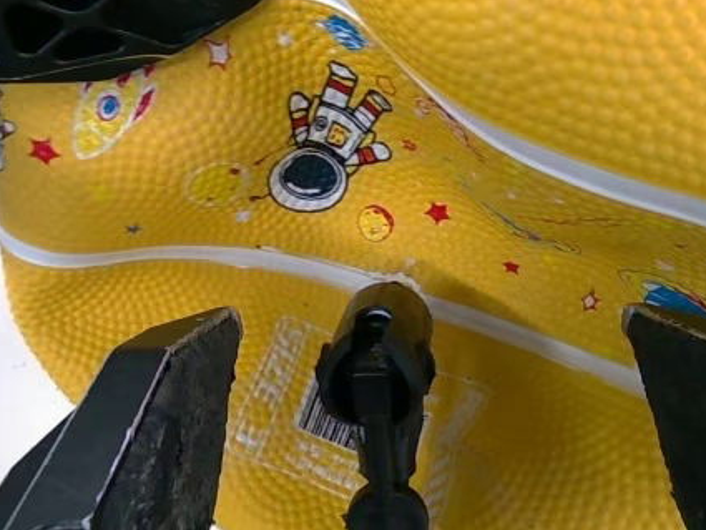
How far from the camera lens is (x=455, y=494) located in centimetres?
12.6

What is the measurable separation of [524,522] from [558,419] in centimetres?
2.0

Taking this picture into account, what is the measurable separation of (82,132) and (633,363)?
0.109 metres

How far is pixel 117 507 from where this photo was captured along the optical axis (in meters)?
0.061

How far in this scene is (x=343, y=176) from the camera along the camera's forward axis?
13.5 cm

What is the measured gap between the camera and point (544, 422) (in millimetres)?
123

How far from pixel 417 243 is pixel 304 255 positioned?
0.083ft

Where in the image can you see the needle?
(377, 374)

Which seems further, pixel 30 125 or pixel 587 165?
pixel 30 125

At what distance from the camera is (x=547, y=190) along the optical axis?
3.62 inches

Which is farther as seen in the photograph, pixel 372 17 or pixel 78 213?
pixel 78 213

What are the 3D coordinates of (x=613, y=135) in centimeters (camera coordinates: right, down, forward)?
(3.2, -1.6, 7.9)

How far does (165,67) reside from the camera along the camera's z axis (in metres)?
0.118

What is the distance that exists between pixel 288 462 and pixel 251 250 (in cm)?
4.7

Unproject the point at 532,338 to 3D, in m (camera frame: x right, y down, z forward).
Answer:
(0.036, 0.014, 0.128)

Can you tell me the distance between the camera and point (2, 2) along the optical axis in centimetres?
9.4

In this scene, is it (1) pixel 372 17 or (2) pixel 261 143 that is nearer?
(1) pixel 372 17

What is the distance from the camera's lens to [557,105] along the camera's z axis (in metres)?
0.080
